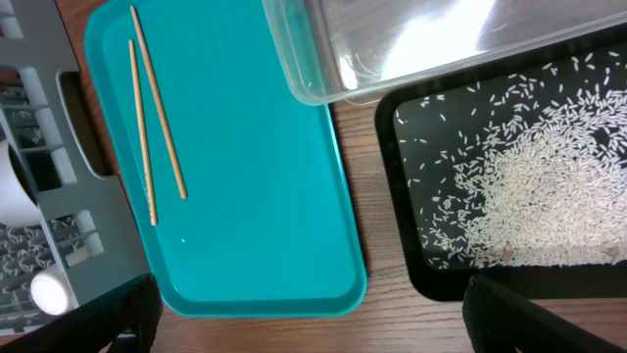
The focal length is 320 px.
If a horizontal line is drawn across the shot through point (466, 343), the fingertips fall above it.
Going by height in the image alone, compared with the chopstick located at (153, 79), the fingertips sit lower.
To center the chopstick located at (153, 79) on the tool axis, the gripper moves 19.8 cm left and 1.6 cm up.
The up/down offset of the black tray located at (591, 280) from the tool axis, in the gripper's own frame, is 11.2 cm down.
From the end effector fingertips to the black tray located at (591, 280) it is 28.2 cm.
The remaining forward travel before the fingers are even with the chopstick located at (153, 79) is 33.3 cm.
